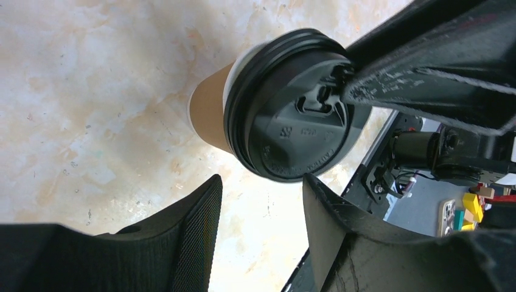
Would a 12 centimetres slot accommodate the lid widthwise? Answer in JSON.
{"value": true}
